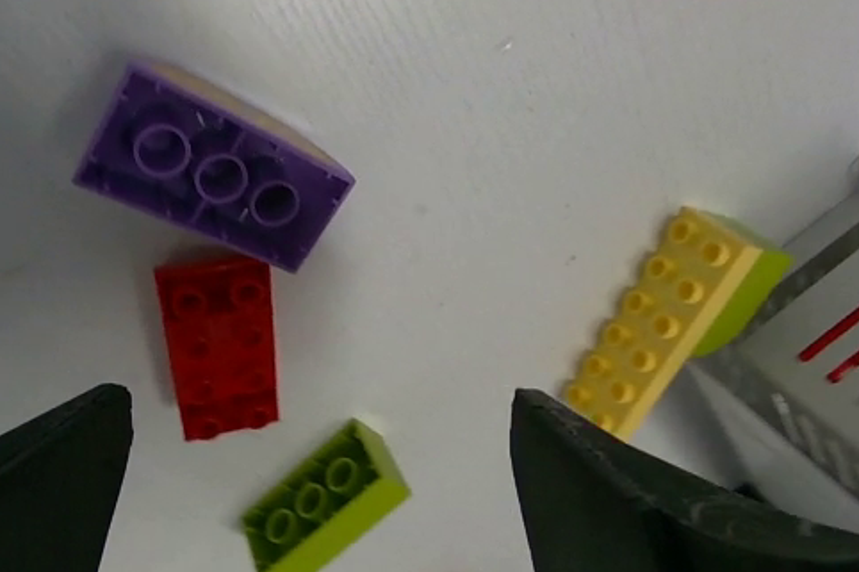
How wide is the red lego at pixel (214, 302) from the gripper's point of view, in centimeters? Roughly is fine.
Around 3 centimeters across.

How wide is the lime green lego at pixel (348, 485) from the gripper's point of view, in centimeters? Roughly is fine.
Around 4 centimeters across.

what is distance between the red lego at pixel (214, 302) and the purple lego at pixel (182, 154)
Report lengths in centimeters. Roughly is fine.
Approximately 5 centimeters.

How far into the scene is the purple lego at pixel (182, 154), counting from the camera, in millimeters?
169 millimeters.

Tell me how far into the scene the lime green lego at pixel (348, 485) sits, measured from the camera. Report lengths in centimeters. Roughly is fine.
Estimated at 26 centimeters.

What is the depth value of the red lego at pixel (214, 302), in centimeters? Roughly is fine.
Its depth is about 20 centimeters.

